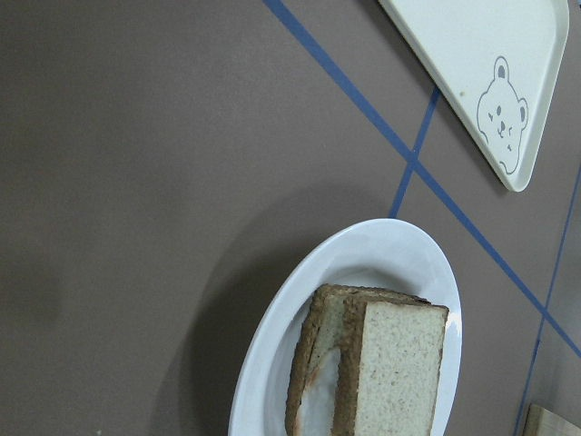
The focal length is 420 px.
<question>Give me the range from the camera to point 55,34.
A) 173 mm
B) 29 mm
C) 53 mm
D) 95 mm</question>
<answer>A)</answer>
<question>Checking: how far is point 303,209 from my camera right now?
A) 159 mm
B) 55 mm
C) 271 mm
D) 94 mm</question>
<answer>C)</answer>
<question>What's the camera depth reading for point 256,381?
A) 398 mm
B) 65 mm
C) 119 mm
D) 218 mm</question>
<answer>D)</answer>
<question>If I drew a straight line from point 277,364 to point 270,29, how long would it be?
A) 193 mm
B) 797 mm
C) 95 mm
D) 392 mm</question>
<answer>A)</answer>
